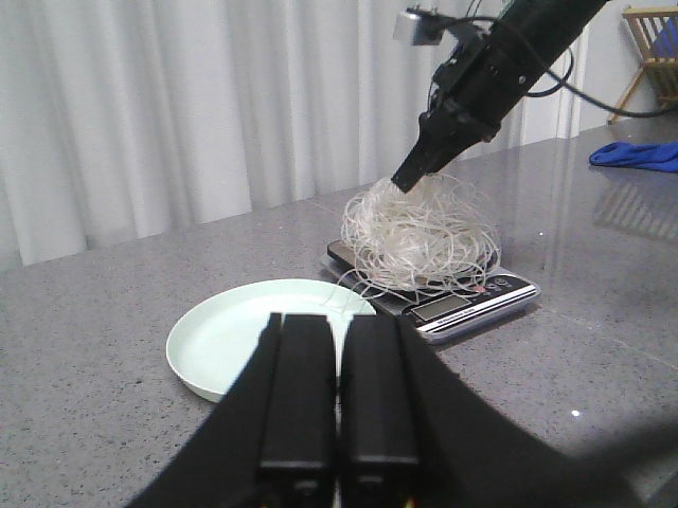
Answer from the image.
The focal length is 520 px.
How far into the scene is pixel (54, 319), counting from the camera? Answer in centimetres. ~54.0 cm
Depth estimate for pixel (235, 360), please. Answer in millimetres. ~447 mm
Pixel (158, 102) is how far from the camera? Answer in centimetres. ~74.4 cm
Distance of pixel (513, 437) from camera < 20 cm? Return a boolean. True
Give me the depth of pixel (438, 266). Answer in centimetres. ~49.8 cm
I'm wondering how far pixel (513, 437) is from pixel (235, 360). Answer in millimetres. ~402 mm
